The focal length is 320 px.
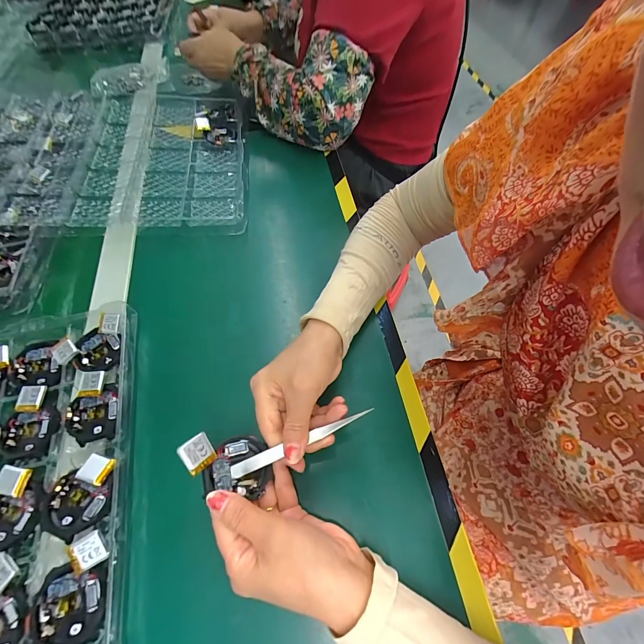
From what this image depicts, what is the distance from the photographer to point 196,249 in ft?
1.343

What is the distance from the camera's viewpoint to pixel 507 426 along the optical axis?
0.376 m

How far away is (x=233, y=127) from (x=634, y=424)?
1.892 ft

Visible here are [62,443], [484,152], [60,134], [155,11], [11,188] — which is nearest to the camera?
[484,152]

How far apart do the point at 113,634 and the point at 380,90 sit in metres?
0.680

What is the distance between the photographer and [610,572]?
199 millimetres

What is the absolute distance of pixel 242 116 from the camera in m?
0.523

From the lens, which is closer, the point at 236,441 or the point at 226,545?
the point at 226,545

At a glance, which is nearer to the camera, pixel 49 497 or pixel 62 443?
pixel 49 497

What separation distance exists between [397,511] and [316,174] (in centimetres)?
46.4

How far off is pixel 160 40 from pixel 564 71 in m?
0.758

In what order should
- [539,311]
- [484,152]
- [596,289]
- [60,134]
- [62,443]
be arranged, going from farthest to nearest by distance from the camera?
[60,134]
[62,443]
[484,152]
[539,311]
[596,289]

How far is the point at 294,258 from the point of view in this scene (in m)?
0.413

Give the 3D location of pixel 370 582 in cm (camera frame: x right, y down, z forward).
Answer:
(3.1, 16.5, 20.5)

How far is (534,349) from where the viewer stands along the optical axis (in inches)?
9.49

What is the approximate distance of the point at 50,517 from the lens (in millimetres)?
253

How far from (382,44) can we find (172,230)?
0.372 meters

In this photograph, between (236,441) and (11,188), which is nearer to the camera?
(236,441)

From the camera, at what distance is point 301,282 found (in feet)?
1.278

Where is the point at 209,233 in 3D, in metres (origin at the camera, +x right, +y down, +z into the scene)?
(-0.145, -0.114, 0.415)

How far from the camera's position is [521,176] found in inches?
8.19

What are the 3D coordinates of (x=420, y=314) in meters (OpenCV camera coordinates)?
(0.374, -0.028, 1.229)

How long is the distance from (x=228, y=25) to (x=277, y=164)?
0.203 metres
